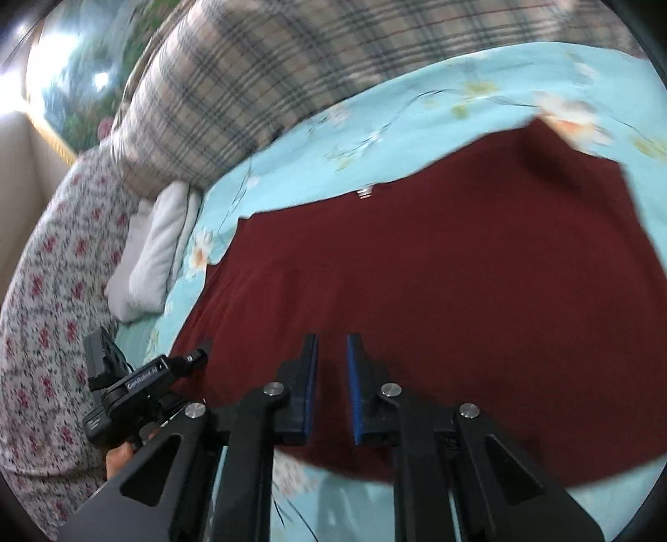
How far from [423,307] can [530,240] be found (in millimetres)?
85

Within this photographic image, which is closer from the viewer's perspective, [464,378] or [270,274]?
[464,378]

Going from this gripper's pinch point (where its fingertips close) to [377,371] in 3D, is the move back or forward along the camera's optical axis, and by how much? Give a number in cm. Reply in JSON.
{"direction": "back", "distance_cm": 3.5}

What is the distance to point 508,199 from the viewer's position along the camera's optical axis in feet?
0.473

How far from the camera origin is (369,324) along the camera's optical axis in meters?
0.164

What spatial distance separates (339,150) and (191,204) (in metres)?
0.420

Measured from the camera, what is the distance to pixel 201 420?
63 mm

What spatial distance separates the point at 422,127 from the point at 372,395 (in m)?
0.290

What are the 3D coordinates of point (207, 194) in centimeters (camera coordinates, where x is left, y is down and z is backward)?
(28.7, -19.1, -53.2)

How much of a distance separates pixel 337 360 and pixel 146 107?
0.627m

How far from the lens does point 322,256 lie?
8.55 inches

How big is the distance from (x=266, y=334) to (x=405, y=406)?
6.01 inches

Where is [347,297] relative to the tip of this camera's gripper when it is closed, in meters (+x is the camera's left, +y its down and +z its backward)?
(-0.011, -0.021, -0.054)

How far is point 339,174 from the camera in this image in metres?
0.302

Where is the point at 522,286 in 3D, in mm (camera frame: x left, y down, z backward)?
(-112, 6, -119)

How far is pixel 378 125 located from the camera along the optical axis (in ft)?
0.966

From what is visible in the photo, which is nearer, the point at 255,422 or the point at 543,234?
the point at 255,422

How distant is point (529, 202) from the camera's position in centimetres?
13.3

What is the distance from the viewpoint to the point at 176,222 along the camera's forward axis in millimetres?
514

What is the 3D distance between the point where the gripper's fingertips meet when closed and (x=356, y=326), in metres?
0.042

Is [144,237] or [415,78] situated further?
[144,237]

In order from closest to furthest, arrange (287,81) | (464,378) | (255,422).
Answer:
(255,422) < (464,378) < (287,81)

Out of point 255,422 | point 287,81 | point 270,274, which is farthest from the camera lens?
point 287,81

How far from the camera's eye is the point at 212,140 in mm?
430

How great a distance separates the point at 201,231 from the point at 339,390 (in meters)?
0.440

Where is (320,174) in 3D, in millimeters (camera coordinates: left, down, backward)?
(14, -135, -325)

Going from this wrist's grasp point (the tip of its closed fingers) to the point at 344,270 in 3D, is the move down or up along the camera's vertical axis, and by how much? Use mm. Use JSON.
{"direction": "up", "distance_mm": 41}
